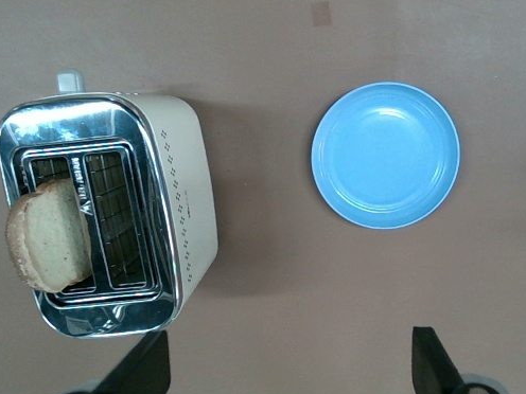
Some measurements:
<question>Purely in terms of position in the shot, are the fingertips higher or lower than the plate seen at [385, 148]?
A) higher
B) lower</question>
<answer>B)</answer>
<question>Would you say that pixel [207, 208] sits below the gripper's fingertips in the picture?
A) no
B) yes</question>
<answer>A)</answer>
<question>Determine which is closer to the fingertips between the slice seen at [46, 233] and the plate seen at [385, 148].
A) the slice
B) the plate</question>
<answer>A)</answer>
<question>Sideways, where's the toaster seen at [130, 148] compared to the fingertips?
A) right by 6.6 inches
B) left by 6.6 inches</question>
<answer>B)</answer>
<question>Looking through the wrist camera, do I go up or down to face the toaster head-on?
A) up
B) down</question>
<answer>A)</answer>
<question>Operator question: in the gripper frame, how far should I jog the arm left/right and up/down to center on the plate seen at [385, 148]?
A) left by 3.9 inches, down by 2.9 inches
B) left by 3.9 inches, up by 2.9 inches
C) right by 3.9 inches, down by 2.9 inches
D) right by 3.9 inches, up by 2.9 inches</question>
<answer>D)</answer>
